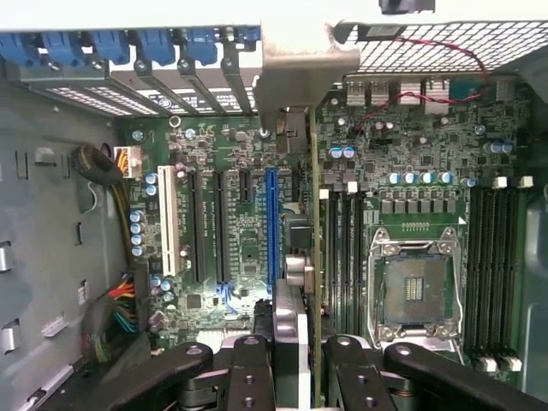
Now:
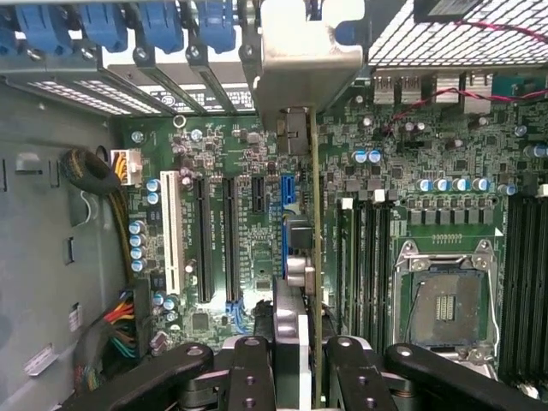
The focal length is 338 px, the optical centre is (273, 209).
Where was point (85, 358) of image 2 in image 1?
[91, 327]
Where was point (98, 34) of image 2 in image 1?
[106, 50]
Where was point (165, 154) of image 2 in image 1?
[162, 151]
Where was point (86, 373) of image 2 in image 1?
[93, 340]
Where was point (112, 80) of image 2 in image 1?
[116, 86]
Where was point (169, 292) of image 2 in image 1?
[165, 274]
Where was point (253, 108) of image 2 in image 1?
[240, 109]
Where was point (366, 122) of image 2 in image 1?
[341, 122]
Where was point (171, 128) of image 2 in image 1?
[168, 127]
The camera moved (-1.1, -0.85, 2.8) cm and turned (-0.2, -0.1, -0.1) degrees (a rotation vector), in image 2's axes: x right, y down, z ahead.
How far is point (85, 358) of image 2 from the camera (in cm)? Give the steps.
Same point in image 1: (91, 327)
Lens distortion: small
Corrected for the turn = (91, 327) rotated by (0.2, 0.1, 0.1) degrees = (92, 325)
Disparity in y = 325 - 358 = -33 px
Pixels from centre = 325 - 209 = 116 px
Depth = (focal length × move down - pixels from centre × move ahead) / disparity = (338 × (-0.85) - 116 × 2.8) / (-33) = (-287.3 - 324.8) / (-33) = -612.1 / (-33) = 18.5 cm
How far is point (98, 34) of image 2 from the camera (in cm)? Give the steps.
Same point in image 1: (106, 50)
Lens distortion: small
Corrected for the turn = (106, 50) rotated by (0.2, 0.1, 0.1) degrees = (107, 48)
Disparity in y = 48 - 34 = 14 px
Pixels from centre = 48 - 209 = -161 px
Depth = (focal length × move down - pixels from centre × move ahead) / disparity = (338 × (-0.85) - (-161) × 2.8) / 14 = (-287.3 - (-450.8)) / 14 = 163.5 / 14 = 11.7 cm
